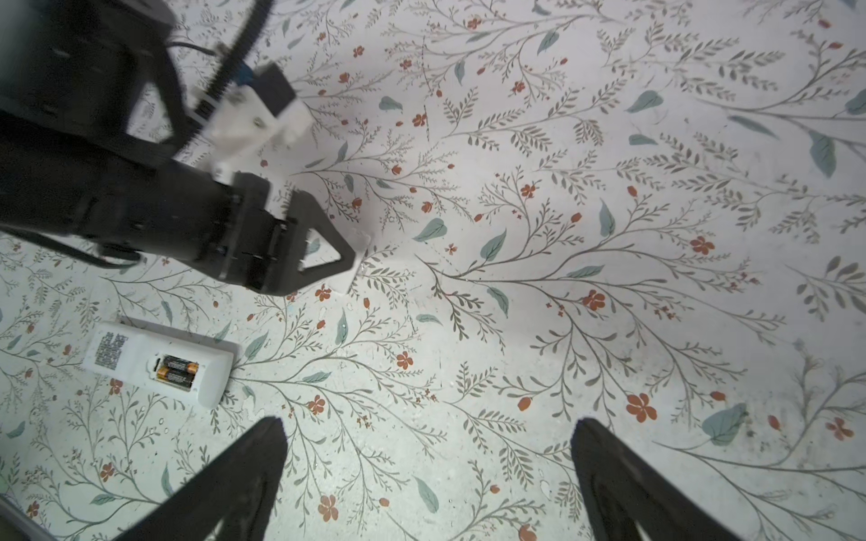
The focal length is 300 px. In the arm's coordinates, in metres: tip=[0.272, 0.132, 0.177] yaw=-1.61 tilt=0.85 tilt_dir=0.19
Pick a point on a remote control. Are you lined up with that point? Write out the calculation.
Remote control: at (159, 363)
Spot straight below the gripper: (477, 403)
Offset right in the picture ≈ -0.306 m
Offset up in the picture ≈ 0.032 m
Picture right, in the arm's axes = (cos(yaw), sin(yaw)) = (cos(-1.61), sin(-1.61)) = (-0.039, -0.999)
Picture up, in the arm's axes = (-sin(yaw), cos(yaw)) = (0.999, -0.039)
Move = offset right * picture right + offset up * picture up = -0.306 * (-0.039, -0.999) + 0.032 * (0.999, -0.039) = (0.044, 0.304) m
Goal = tip + move = (0.272, 0.132) + (0.044, 0.304) = (0.316, 0.436) m
Distance to move = sqrt(0.044^2 + 0.304^2) = 0.307 m
Lined up (within 0.02 m)? 0.307 >= 0.02, so no
